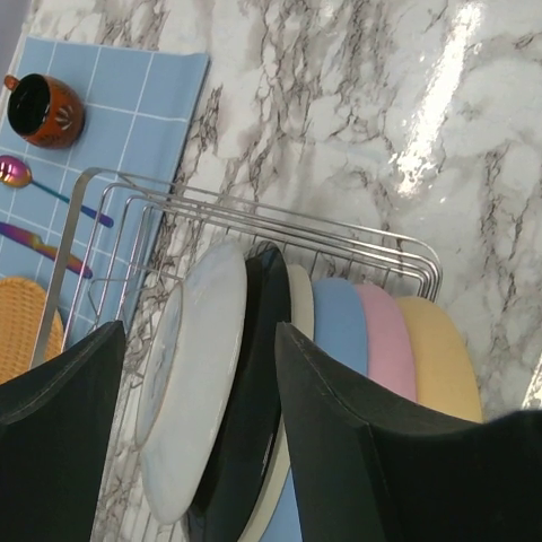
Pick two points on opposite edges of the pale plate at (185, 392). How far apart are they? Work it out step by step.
Actual span ≈ 19.1 cm
Opposite edges: (154, 516), (222, 243)
Span in the image = √((222 - 154)² + (516 - 243)²) = 281 px
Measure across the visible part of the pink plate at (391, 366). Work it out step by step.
Actual span ≈ 2.1 cm
Opposite edges: (368, 345), (409, 340)
Span in the image = √((409 - 368)² + (345 - 340)²) = 41 px
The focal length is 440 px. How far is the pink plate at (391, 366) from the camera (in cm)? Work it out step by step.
Depth = focal length × actual span / span in the image = 440 × 2.1 / 41 = 22.5 cm
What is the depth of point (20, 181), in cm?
57.8
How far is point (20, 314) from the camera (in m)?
0.557
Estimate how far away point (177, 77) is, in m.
0.484
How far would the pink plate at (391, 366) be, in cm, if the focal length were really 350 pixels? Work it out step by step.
Depth = focal length × actual span / span in the image = 350 × 2.1 / 41 = 17.9 cm
